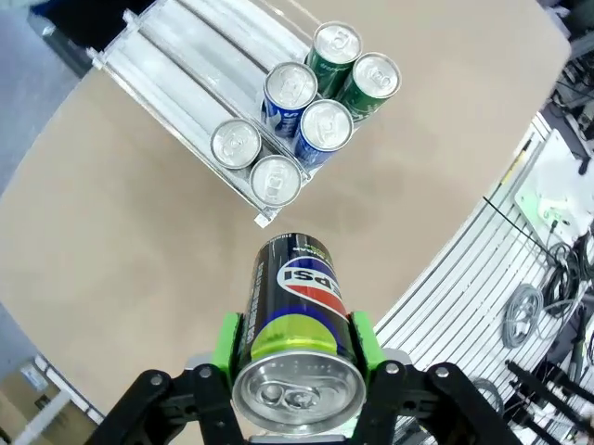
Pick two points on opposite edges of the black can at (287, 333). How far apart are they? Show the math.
Real size ≈ 4.1 cm
Edge pixels: (242, 333), (349, 333)
Apparent size = 349 - 242 = 107 px
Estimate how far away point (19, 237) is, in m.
0.419
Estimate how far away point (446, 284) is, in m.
0.626
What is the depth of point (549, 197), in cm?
59.7
